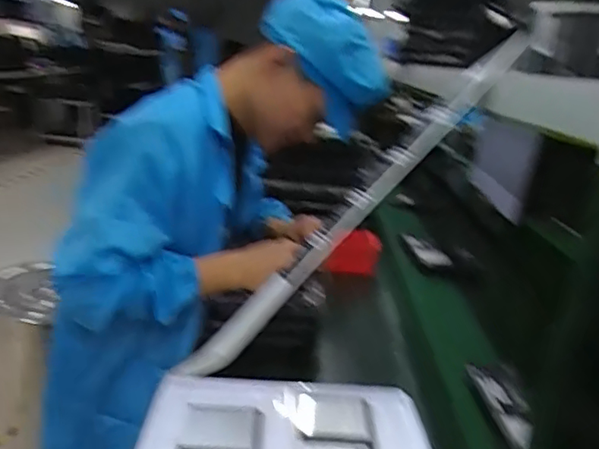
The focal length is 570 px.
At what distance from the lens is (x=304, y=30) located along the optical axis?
2.940 ft

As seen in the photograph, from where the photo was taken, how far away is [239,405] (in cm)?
72.3

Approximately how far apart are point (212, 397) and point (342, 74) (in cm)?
48.9

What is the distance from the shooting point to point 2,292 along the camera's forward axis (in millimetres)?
1612

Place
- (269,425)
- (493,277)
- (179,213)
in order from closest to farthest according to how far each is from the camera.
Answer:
(269,425), (179,213), (493,277)

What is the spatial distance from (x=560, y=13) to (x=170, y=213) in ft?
1.89

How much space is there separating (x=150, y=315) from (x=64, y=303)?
11.9 centimetres

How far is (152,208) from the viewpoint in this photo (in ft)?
2.70

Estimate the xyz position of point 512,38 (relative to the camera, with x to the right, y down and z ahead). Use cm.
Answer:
(29.3, -25.6, 78.1)

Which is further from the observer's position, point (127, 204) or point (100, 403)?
point (100, 403)

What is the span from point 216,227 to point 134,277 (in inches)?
6.61

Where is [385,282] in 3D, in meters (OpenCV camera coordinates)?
(0.173, 0.117, 1.146)

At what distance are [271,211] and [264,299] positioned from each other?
387mm

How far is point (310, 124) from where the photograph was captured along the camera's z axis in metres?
0.93

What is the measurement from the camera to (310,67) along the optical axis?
82.9 cm

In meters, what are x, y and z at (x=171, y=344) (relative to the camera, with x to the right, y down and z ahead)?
(-0.194, 0.182, 0.862)

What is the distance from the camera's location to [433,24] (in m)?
1.47

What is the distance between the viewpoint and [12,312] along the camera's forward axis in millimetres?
1505

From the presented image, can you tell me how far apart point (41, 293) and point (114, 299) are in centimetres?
82.2

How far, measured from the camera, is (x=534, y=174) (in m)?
1.35

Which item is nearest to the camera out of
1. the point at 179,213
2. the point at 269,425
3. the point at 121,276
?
the point at 269,425

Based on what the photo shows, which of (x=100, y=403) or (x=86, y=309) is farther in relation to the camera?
(x=100, y=403)

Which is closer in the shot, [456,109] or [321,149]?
[456,109]
